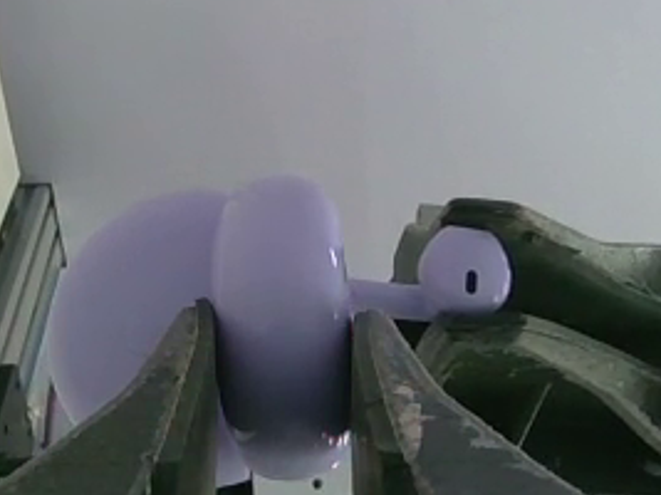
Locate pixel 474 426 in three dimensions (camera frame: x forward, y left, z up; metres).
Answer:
(0.097, -0.014, -0.018)

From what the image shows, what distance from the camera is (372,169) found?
775mm

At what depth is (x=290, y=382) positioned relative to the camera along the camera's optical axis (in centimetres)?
13.8

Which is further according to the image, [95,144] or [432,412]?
[95,144]

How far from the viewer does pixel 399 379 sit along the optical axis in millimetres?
109

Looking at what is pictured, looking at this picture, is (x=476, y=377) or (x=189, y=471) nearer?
(x=189, y=471)

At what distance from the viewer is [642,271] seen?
0.210m

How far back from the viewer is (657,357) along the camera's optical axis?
0.748 feet

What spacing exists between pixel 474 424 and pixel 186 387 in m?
0.032

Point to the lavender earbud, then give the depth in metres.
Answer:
[459,263], 0.162 metres

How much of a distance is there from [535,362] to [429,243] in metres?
0.030

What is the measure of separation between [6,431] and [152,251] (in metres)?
0.432

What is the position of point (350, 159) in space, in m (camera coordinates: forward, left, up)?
(0.770, -0.015, 0.070)

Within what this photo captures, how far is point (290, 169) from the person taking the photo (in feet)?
2.527

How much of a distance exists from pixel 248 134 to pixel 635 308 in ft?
1.869

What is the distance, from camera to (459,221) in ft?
0.548

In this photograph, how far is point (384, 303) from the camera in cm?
16.7

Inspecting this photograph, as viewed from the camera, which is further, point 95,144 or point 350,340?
point 95,144
